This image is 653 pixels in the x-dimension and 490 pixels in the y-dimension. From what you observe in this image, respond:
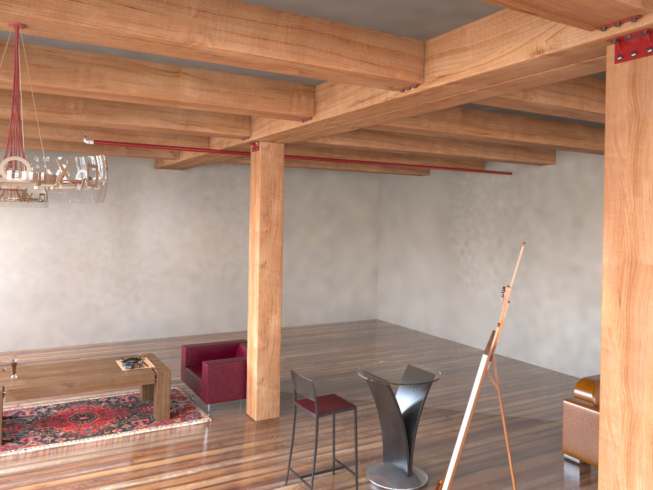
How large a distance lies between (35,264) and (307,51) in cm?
789

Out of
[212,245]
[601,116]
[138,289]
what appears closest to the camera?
[601,116]

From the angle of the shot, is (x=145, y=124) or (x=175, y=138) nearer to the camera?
(x=145, y=124)

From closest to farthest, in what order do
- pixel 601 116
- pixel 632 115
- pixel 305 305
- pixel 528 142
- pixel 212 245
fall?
pixel 632 115
pixel 601 116
pixel 528 142
pixel 212 245
pixel 305 305

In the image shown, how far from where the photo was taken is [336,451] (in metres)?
5.46

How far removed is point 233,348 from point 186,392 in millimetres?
790

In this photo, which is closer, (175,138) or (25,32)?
(25,32)

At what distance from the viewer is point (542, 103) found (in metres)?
4.15

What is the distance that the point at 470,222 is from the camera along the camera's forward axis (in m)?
10.1

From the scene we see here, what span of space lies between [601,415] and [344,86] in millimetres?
2902

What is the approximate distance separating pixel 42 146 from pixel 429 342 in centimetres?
898

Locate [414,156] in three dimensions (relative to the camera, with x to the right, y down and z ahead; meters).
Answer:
(1.41, -1.00, 9.09)

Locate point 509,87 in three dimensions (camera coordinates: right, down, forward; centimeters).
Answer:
(113, -81, 347)

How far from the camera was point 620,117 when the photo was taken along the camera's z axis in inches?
101

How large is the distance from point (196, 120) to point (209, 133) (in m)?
0.19

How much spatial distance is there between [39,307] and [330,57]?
809cm

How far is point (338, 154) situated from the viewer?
27.5ft

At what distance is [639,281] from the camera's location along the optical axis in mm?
2469

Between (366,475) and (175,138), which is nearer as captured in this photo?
(366,475)

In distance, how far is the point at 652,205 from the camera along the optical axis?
7.95 ft

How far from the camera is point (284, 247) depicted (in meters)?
11.5

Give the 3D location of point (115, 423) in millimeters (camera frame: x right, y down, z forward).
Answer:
(-2251, 2183, 6035)

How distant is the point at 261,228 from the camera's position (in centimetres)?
622
